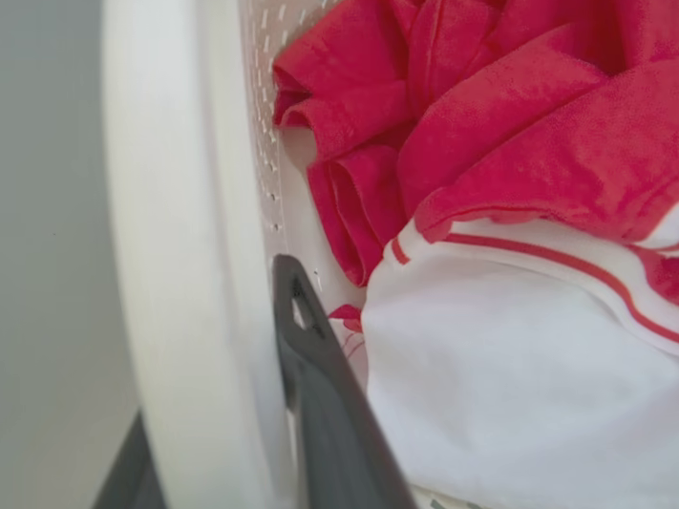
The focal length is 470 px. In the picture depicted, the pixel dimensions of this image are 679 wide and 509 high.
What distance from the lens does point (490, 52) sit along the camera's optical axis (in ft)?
0.500

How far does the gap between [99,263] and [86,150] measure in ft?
0.169

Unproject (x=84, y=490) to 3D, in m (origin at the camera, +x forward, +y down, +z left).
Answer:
(0.190, 0.107, 0.113)

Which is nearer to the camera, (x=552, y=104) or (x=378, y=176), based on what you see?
(x=552, y=104)

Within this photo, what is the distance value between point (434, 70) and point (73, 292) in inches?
6.65

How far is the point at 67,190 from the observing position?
0.188 meters

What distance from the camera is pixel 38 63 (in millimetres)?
184

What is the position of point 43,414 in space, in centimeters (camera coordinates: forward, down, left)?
(18.6, 7.3, 13.1)

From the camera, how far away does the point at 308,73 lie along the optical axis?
16.3 centimetres

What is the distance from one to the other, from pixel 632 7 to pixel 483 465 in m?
0.138

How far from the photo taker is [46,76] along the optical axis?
0.185m

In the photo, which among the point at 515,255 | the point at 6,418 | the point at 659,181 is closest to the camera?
the point at 659,181

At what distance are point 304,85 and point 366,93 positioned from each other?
0.022m

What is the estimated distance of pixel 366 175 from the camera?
0.553 feet

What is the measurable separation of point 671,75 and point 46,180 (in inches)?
8.67

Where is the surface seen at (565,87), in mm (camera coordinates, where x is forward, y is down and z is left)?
(139, -46, -61)

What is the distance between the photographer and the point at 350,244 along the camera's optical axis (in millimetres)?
180

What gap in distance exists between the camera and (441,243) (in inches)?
6.07

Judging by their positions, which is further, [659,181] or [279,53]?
[279,53]

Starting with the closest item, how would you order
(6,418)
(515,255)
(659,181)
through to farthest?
(659,181) → (515,255) → (6,418)

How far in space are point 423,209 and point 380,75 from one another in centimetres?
5.4

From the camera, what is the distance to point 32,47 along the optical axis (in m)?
0.184

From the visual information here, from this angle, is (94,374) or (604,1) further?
(94,374)
